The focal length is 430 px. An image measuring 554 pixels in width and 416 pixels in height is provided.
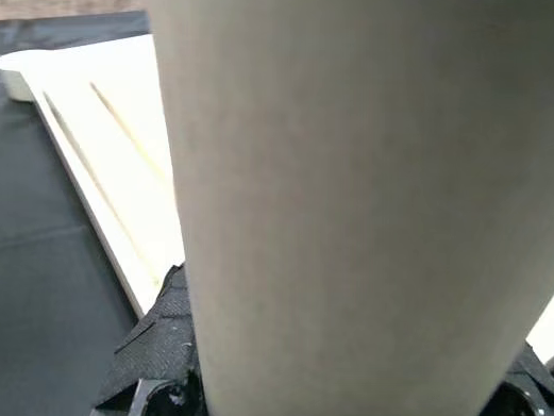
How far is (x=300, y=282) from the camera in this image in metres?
0.050

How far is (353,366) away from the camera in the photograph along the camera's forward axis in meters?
0.055

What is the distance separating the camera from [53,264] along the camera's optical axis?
250 millimetres

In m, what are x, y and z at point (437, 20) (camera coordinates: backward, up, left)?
(-0.035, 0.015, -0.013)

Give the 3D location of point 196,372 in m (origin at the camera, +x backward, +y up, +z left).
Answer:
(-0.063, -0.024, 0.012)

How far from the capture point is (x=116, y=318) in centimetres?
22.1

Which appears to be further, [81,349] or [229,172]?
[81,349]

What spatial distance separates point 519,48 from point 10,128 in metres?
0.421

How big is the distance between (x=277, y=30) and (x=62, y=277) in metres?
0.246

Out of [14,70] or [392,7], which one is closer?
[392,7]

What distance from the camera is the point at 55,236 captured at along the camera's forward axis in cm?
26.7

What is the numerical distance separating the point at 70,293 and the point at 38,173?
128 millimetres

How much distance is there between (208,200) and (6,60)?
1.432 ft

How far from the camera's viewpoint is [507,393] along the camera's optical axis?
0.065 metres

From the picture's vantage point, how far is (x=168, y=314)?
0.242 feet

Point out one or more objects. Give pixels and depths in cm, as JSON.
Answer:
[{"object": "white leg", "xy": [372, 186], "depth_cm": 4.2}]

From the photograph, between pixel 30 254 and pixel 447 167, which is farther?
pixel 30 254

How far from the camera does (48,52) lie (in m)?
0.398
